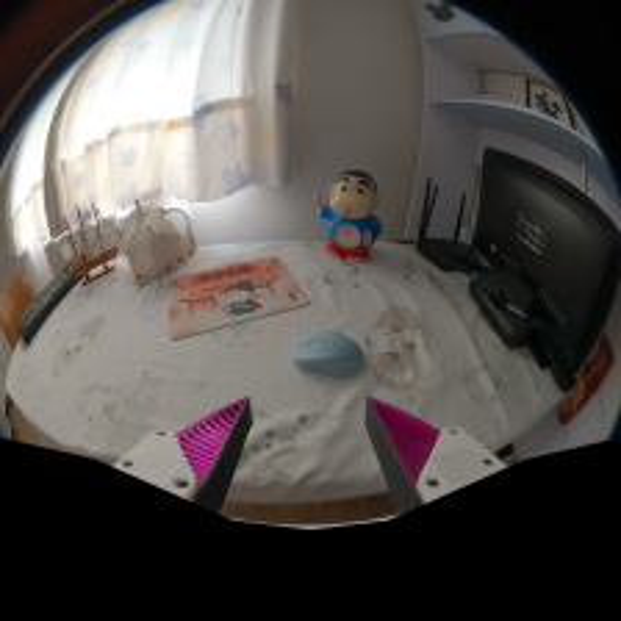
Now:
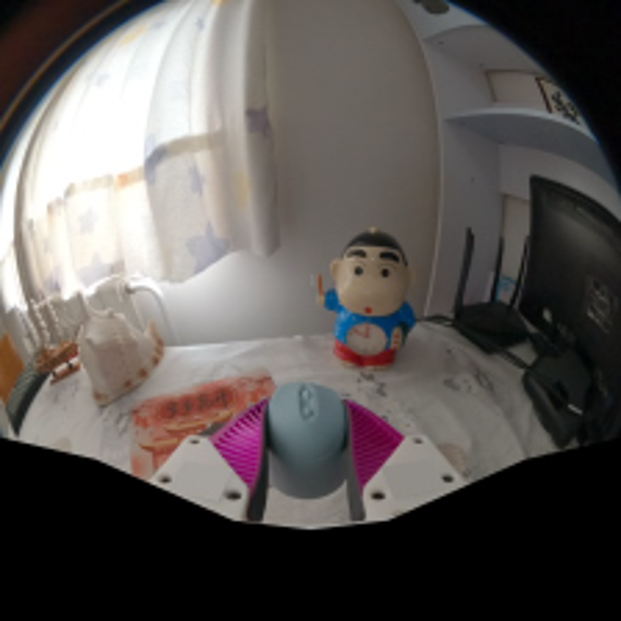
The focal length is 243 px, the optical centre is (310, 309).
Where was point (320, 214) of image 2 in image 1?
[322, 162]
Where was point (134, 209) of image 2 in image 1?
[179, 147]
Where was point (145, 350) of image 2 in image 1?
[184, 244]
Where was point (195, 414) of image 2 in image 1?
[225, 278]
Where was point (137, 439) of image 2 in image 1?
[176, 297]
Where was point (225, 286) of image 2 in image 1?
[243, 212]
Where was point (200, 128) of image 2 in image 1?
[238, 93]
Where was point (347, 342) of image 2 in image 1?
[335, 238]
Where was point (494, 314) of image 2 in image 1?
[455, 248]
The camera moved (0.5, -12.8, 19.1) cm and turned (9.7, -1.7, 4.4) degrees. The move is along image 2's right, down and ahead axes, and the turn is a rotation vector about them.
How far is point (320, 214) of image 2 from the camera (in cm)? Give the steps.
In image 1: (322, 162)
Lens distortion: too large to triangulate
Depth by eye ≈ 60.4 cm
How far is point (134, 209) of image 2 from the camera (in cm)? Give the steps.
In image 1: (179, 147)
Lens distortion: too large to triangulate
Depth by eye ≈ 43.0 cm
